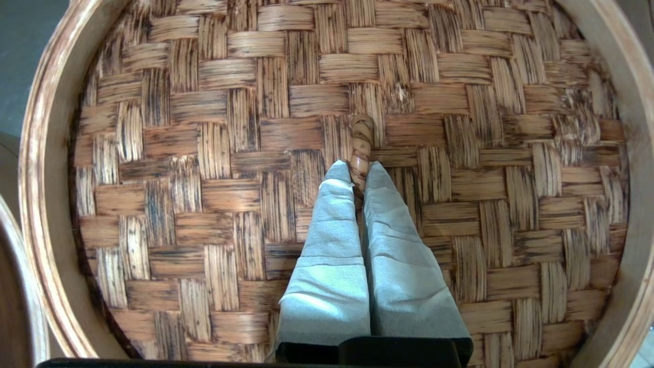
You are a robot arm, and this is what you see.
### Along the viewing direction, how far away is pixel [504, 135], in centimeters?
13.9

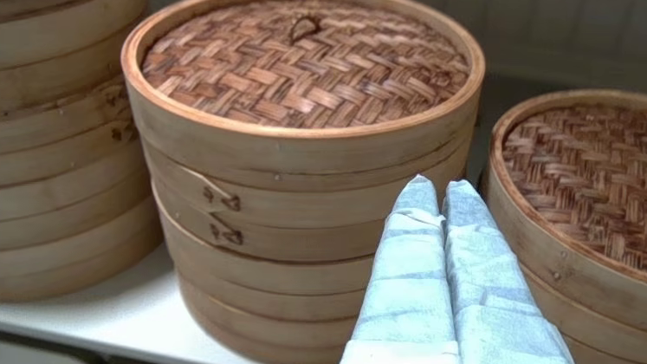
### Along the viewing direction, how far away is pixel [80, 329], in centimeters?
52.7

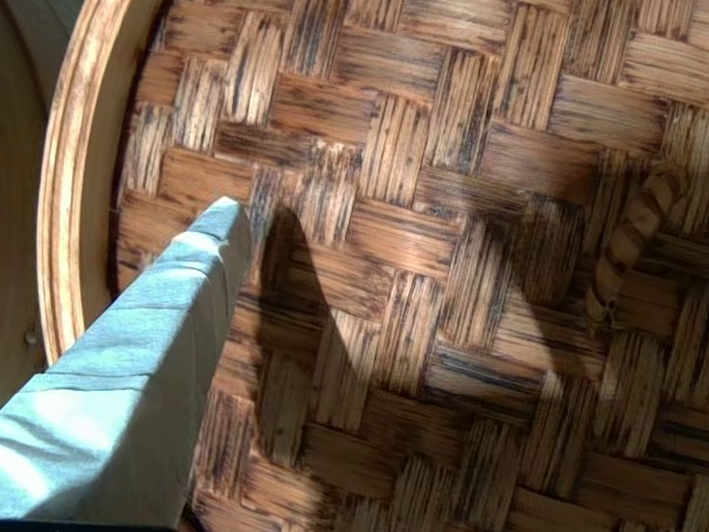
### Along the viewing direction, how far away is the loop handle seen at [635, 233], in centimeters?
12.9

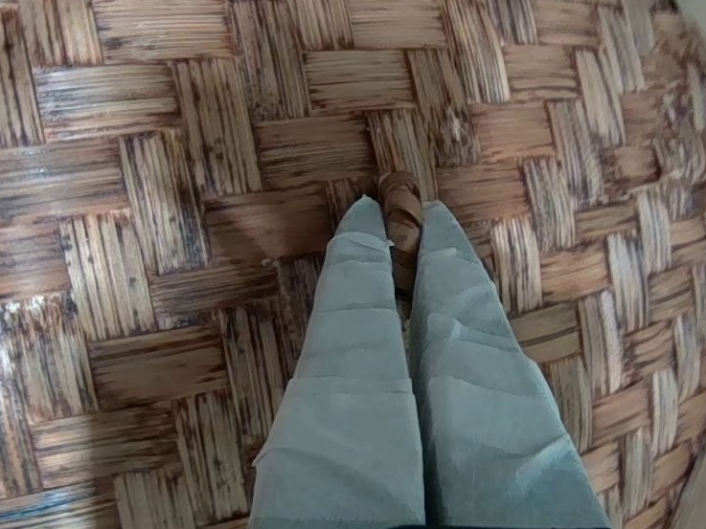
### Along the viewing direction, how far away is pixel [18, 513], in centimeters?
11.4

